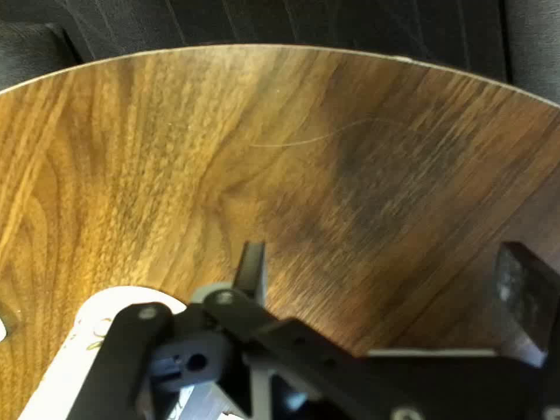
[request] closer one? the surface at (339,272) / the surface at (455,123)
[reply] The surface at (455,123), by the look of it.
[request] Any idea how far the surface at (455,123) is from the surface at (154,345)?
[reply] 16.5 cm
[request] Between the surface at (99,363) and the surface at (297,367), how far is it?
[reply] About 4.2 cm apart.
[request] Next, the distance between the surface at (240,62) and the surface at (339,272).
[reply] Roughly 12.3 cm.
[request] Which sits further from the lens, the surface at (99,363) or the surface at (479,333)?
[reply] The more distant is the surface at (479,333).
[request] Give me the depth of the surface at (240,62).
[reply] The surface at (240,62) sits about 19.7 cm away.
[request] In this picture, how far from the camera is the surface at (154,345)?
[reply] 9.8 cm, roughly.
